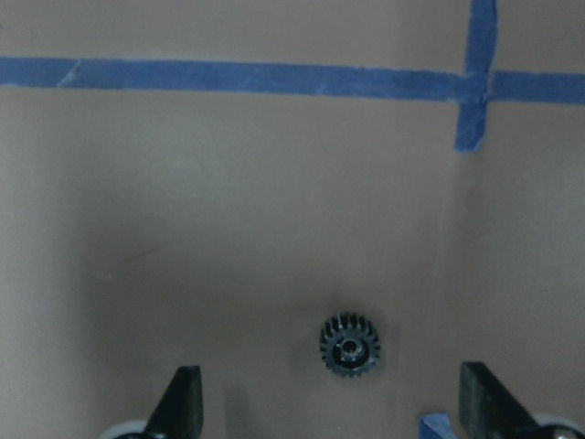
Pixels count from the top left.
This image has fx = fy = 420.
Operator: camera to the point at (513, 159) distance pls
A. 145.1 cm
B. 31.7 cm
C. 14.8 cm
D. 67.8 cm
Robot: C
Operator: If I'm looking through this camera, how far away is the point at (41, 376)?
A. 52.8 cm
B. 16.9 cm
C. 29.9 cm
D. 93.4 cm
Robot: B
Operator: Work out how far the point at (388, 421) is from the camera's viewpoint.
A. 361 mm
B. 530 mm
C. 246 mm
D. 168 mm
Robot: D
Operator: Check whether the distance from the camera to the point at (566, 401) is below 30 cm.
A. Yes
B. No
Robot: A
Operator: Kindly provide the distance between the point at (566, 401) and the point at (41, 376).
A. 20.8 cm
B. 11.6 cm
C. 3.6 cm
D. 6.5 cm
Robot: A
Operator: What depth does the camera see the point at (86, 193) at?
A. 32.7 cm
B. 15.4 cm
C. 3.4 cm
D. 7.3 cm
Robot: B
